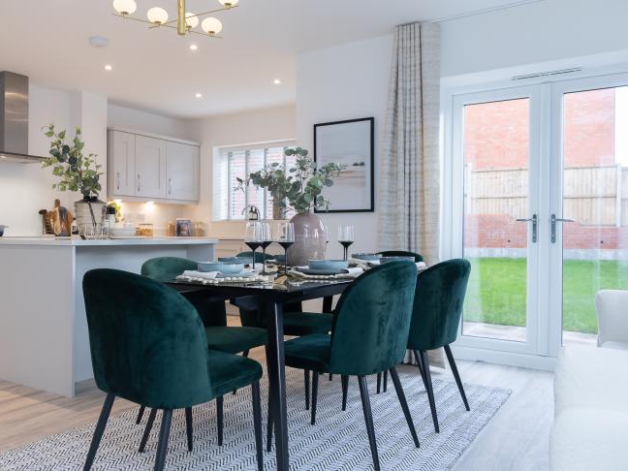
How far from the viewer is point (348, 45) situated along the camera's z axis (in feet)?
15.1

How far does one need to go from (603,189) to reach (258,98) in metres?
3.85

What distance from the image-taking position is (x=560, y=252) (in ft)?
13.1

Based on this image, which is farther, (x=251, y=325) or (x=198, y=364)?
(x=251, y=325)

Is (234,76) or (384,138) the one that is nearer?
(384,138)

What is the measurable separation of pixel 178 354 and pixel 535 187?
3.19m

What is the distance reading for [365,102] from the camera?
4.51m

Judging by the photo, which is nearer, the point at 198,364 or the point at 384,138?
the point at 198,364

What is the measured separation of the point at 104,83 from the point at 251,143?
2.00m

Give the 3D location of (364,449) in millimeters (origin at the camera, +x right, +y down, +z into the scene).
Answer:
(223, 946, 2424)

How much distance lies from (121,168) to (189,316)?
5059mm

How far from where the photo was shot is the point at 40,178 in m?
5.75

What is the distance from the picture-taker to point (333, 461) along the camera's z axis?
2.27 metres

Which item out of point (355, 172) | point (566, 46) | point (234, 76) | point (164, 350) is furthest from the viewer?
point (234, 76)

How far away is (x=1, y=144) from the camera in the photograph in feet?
16.9

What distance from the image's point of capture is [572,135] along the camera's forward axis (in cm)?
397

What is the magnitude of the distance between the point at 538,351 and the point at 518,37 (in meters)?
2.24

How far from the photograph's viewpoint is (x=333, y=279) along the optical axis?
235 cm

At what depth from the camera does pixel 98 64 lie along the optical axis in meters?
5.02

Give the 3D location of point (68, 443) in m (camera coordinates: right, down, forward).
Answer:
(-1.10, 0.93, 2.39)

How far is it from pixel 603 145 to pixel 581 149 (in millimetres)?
130

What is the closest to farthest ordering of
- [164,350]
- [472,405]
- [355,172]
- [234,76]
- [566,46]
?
[164,350]
[472,405]
[566,46]
[355,172]
[234,76]

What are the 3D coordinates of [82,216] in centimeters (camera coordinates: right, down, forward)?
(-145, -12, 334)
